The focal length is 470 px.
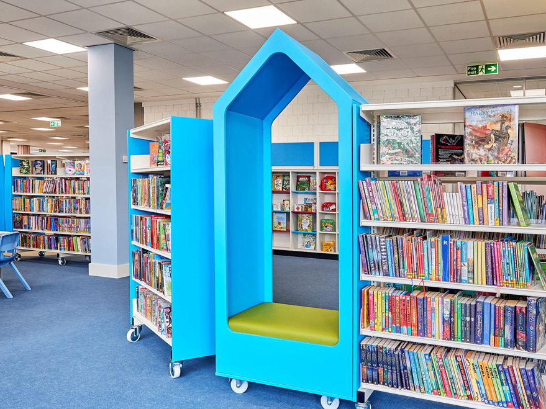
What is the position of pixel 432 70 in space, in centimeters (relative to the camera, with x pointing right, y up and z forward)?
(269, 227, 785)

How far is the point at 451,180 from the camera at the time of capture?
13.1ft

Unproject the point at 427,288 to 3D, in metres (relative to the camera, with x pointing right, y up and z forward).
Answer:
(0.99, -0.54, 2.97)

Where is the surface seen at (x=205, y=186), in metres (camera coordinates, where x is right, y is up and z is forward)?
(-0.48, 0.13, 3.39)

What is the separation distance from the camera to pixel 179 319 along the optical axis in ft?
10.9

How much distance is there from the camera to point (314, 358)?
9.50 ft

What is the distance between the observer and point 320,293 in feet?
19.2

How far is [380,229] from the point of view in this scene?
2967mm

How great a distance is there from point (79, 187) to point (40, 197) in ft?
3.33

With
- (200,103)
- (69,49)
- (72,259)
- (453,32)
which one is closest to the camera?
(453,32)

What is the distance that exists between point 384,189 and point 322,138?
6.81m

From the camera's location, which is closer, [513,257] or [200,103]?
[513,257]

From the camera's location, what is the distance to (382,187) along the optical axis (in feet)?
9.05

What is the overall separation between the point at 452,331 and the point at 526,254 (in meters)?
0.59

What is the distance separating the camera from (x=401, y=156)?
2.73 metres

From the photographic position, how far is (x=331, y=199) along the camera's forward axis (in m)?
8.81

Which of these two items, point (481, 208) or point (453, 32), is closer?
point (481, 208)

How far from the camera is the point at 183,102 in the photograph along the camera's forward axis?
10.9 metres

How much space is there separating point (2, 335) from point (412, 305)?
3.72 meters

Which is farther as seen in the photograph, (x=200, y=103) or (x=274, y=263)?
(x=200, y=103)

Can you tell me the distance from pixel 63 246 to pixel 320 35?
5.61 m

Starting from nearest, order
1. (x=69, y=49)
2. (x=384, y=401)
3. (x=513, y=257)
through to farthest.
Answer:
(x=513, y=257) → (x=384, y=401) → (x=69, y=49)

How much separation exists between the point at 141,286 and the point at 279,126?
618 centimetres
